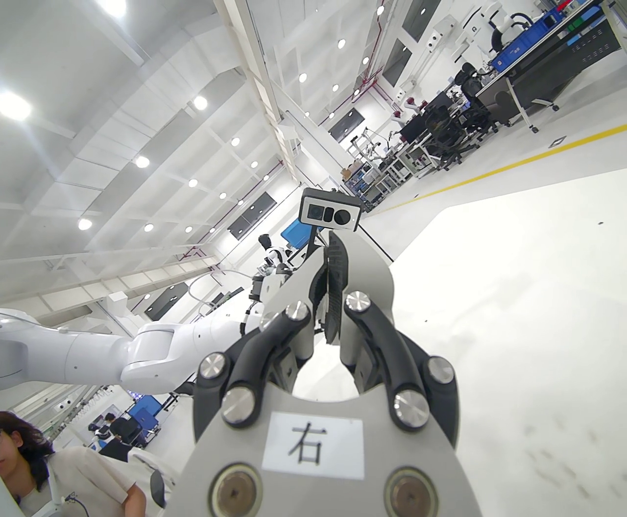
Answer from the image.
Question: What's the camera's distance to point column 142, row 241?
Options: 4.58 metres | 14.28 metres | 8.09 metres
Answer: 4.58 metres

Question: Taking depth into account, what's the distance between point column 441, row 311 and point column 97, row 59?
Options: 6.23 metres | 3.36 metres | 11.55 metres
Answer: 3.36 metres

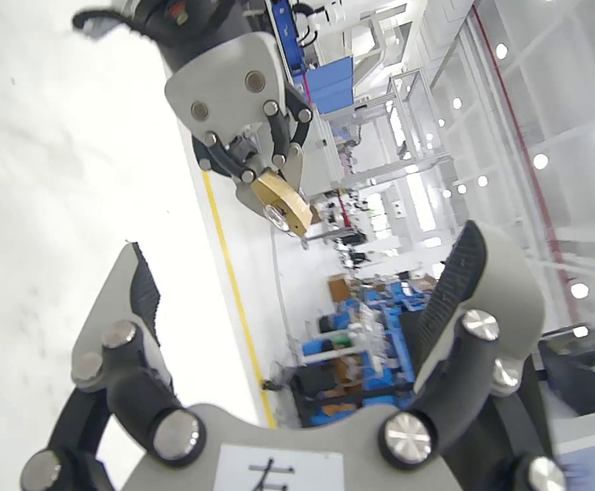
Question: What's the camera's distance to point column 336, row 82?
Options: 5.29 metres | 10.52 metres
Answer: 5.29 metres

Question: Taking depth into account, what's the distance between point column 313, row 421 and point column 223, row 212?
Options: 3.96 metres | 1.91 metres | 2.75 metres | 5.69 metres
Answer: 1.91 metres

